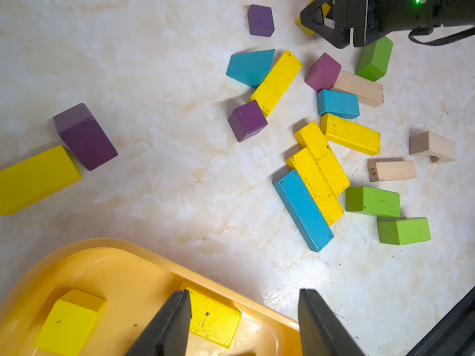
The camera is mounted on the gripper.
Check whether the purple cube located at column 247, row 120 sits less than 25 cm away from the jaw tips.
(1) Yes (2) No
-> (1) Yes
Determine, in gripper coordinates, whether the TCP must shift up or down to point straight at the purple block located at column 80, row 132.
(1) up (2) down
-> (1) up
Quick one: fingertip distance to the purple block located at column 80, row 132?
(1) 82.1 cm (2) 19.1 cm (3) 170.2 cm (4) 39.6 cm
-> (2) 19.1 cm
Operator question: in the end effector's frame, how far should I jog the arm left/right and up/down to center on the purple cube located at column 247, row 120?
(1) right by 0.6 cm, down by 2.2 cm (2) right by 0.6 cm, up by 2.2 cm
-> (2) right by 0.6 cm, up by 2.2 cm
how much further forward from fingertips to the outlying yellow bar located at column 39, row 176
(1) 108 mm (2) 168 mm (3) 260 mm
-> (1) 108 mm
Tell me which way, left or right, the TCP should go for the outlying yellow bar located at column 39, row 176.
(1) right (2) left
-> (2) left
